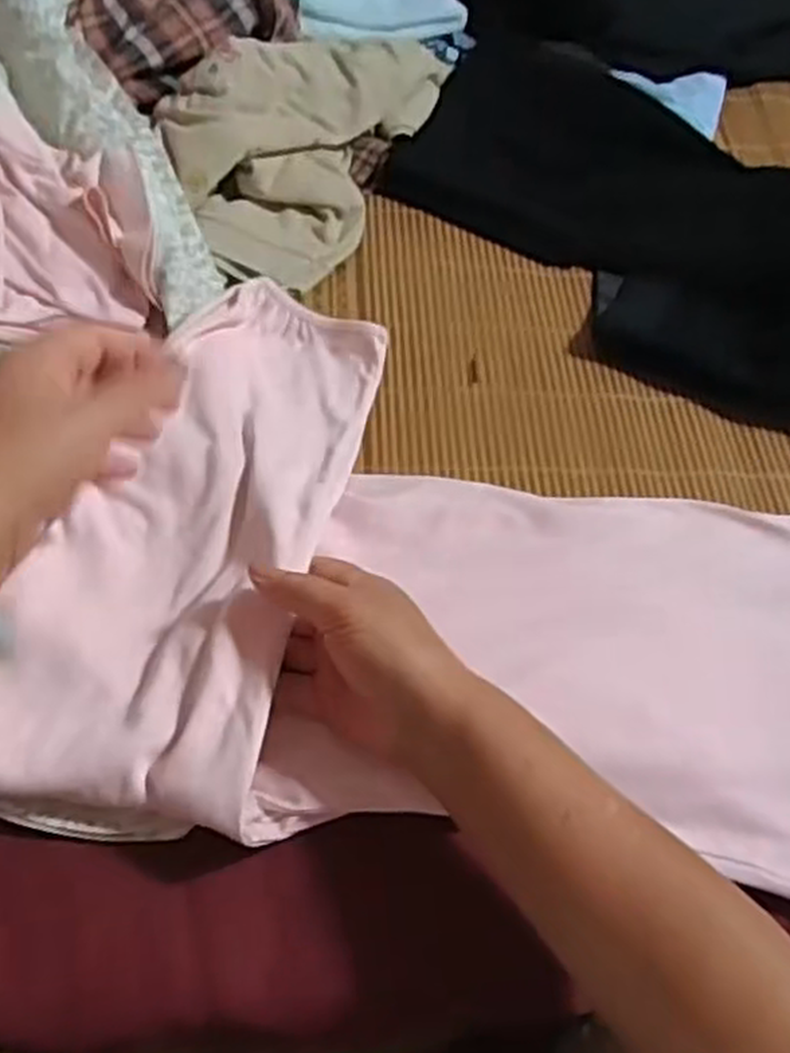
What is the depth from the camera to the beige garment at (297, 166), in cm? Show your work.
Edges: (152, 116), (430, 116)
True size across the view ≈ 22.0 cm
Size in the image = 430 - 152 = 278 px
Focal length ≈ 900 px
Distance = focal length * true size / size in the image = 900 * 22.0 / 278 = 71.2 cm
